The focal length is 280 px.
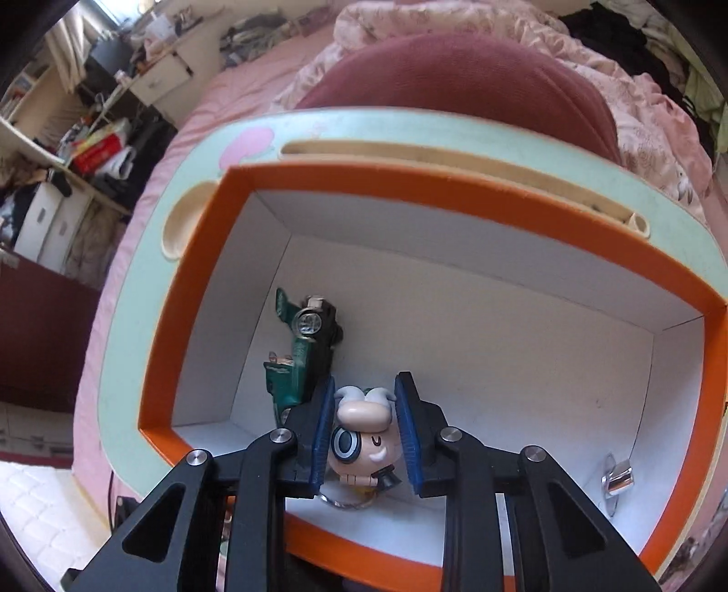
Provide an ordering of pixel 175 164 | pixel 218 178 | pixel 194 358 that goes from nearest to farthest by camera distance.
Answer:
pixel 194 358
pixel 218 178
pixel 175 164

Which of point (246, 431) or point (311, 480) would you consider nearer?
point (311, 480)

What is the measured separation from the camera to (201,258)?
0.12 metres

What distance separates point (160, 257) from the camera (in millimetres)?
202

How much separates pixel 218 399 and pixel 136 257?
0.20m

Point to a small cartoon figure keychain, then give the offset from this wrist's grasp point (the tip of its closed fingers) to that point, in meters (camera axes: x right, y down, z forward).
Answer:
(360,437), offset (-0.002, 0.010, -0.034)

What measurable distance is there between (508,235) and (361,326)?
0.268 ft

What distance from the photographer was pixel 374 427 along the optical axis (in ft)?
0.31

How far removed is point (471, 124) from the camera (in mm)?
159

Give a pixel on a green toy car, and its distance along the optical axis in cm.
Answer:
[303,351], 11.8 cm

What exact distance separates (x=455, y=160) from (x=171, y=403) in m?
0.21

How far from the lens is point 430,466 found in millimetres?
62

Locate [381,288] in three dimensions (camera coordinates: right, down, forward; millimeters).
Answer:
(9, -11, 143)

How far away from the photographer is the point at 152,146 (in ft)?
3.04

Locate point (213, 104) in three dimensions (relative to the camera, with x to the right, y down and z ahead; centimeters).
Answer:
(-50.5, -69.2, 65.4)

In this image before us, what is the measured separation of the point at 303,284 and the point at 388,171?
86 millimetres

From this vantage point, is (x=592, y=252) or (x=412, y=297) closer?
(x=592, y=252)

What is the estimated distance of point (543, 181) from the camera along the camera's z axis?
13.5 cm

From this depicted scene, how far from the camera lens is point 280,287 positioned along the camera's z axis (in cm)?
16.0
